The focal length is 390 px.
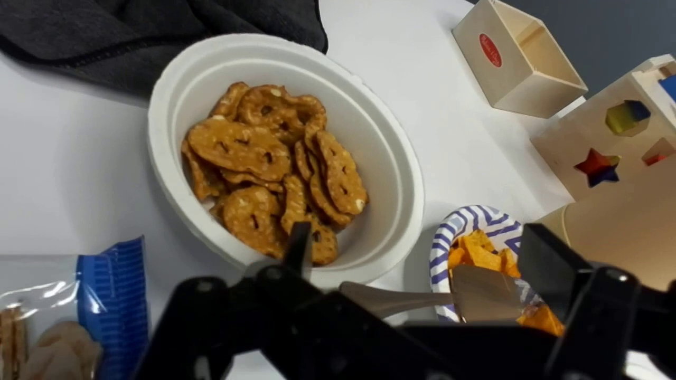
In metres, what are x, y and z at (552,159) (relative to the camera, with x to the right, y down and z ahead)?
(0.258, -0.039, 0.473)

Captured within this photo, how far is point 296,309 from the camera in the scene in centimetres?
9.5

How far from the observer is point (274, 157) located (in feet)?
0.746

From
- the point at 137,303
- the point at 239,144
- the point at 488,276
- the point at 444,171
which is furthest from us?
the point at 444,171

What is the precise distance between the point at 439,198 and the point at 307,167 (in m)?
0.153

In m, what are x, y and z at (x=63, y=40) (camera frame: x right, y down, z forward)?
(-0.150, -0.082, 0.210)

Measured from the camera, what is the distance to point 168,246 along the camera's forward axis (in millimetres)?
205

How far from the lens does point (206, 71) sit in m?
0.207

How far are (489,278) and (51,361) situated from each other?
25.3 centimetres

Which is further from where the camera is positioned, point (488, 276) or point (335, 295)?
point (488, 276)

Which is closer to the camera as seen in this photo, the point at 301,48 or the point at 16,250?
the point at 16,250

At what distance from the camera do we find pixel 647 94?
0.357 metres

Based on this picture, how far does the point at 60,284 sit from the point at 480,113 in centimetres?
42.9

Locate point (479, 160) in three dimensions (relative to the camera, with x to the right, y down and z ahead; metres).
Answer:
(0.144, -0.032, 0.403)

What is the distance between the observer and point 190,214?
0.155 meters

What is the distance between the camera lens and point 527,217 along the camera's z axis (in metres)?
0.396

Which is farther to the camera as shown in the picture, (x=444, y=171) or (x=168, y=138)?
(x=444, y=171)

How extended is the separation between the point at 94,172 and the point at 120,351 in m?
0.099

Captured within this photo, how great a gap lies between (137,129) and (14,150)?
0.189 feet

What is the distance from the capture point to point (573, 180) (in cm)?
46.5

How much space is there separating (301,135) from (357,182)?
1.93 inches

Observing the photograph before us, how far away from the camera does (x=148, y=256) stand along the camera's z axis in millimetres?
197

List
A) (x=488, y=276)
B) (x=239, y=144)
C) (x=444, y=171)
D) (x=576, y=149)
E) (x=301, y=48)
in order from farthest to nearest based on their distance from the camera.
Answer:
(x=576, y=149), (x=444, y=171), (x=488, y=276), (x=301, y=48), (x=239, y=144)
